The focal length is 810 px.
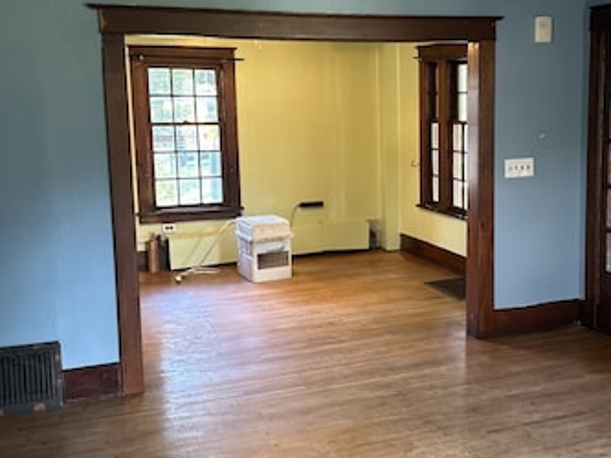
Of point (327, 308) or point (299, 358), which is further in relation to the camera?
point (327, 308)

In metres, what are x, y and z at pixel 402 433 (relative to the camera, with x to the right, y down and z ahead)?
(0.49, 1.02, 4.02)

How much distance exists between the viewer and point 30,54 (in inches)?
175

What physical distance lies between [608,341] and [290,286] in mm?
3041

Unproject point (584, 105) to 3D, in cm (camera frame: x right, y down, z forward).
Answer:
(193, -86, 540)

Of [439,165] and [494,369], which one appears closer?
[494,369]

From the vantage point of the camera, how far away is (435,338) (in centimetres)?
557

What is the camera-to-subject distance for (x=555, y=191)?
5.46 metres

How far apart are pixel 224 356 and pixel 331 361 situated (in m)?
0.73

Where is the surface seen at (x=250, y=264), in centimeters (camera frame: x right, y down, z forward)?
(-50, 33, 767)

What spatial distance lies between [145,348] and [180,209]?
9.31 feet

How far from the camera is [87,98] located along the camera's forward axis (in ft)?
14.9

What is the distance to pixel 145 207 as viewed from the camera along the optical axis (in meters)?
8.23

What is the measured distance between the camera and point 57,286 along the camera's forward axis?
183 inches

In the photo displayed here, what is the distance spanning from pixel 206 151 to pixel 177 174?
376 mm

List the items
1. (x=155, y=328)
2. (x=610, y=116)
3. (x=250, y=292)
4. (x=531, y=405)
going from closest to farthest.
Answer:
(x=531, y=405) < (x=610, y=116) < (x=155, y=328) < (x=250, y=292)

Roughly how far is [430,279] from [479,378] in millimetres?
2633

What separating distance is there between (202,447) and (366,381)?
1.15 m

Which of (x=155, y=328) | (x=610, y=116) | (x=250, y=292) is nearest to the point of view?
(x=610, y=116)

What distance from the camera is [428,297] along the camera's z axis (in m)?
6.69

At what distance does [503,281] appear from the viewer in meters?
5.46

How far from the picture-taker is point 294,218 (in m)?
8.64

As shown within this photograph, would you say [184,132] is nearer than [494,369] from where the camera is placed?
No
